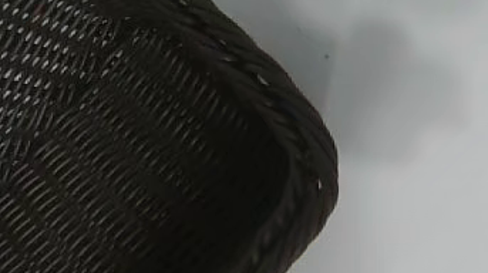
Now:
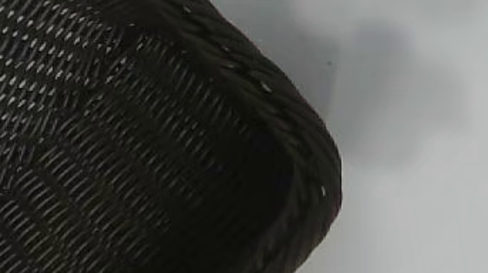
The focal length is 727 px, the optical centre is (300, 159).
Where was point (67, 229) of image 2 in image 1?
[63, 223]
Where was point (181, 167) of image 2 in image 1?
[177, 161]
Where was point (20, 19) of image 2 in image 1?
[15, 12]
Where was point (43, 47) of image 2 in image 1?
[38, 40]
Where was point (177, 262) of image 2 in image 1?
[173, 256]
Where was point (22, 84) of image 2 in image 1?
[17, 77]
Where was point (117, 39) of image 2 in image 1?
[113, 32]
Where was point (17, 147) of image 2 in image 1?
[13, 141]
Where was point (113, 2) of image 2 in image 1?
out of view
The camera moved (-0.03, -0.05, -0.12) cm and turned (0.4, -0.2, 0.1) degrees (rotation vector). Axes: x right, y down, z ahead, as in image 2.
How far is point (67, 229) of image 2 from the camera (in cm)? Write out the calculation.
Same point in image 1: (63, 223)
Lens distortion: small
Without the rotation = (63, 223) rotated by (-0.4, 0.2, -0.1) degrees = (66, 228)
Shift in x = 66 - 67 = -1 px, too small to triangulate
Depth ≈ 38.4 cm
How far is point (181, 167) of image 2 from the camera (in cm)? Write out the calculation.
Same point in image 1: (177, 161)
Lens distortion: small
Without the rotation = (177, 161) rotated by (-0.4, 0.2, -0.1) degrees = (180, 166)
Shift in x = 180 - 181 = -1 px, too small to triangulate
Depth ≈ 37.0 cm
